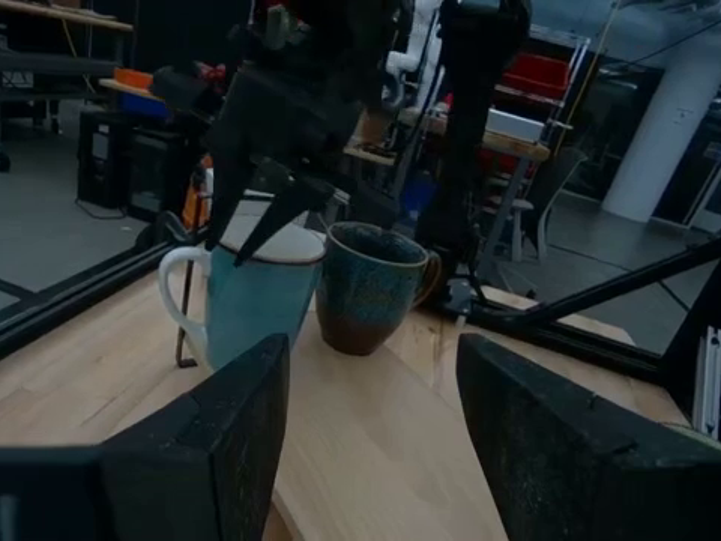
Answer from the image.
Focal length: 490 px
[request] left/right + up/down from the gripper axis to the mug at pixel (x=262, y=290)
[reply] Left: 71 millimetres, down: 89 millimetres.
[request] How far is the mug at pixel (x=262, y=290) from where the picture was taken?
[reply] 388 millimetres.
